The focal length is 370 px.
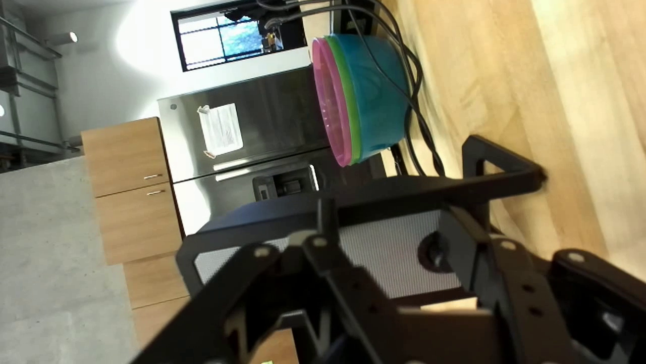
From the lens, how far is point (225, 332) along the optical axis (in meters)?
0.08

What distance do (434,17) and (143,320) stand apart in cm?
253.6

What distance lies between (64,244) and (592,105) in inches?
126.48

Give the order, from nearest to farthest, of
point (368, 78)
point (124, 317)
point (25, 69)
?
point (368, 78) → point (124, 317) → point (25, 69)

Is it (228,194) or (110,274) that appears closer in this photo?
(228,194)

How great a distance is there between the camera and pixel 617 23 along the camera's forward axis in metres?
0.12

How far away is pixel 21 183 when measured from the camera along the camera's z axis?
2.72 meters

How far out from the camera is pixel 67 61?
4.13 metres

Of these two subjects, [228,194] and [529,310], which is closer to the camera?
[529,310]

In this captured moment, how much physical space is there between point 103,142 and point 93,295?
1.12 meters

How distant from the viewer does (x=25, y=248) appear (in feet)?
8.66

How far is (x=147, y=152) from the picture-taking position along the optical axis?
2.25 meters

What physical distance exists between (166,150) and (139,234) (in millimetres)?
532

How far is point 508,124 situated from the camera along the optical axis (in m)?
0.19

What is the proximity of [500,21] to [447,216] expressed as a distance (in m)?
0.10

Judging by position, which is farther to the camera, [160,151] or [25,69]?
[25,69]

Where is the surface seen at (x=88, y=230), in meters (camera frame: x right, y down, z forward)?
(-1.688, 0.350, 2.655)

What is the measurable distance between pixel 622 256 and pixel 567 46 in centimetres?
8.1

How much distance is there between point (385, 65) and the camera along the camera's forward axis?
30.1 cm

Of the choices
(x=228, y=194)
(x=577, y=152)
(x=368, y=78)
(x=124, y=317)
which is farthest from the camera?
(x=124, y=317)

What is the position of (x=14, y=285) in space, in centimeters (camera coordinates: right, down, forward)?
(-217.3, 73.0, 260.4)

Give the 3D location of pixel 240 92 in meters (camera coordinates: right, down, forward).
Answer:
(-0.486, -0.523, 2.170)

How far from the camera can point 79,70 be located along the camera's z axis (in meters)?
4.12
